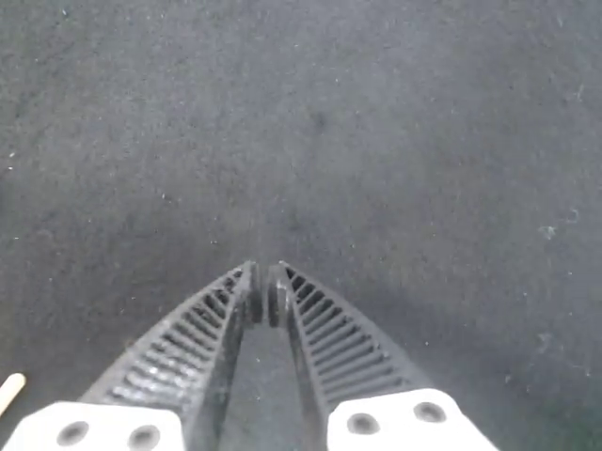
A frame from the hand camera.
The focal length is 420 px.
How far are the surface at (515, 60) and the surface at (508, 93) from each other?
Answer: about 1.4 centimeters
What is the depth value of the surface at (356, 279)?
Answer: about 15.3 centimeters
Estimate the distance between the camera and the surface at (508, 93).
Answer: about 16.1 centimeters
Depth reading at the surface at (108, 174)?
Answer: about 17.5 centimeters
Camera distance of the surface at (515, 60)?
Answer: about 16.4 centimeters
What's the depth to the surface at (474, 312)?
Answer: about 14.6 centimeters
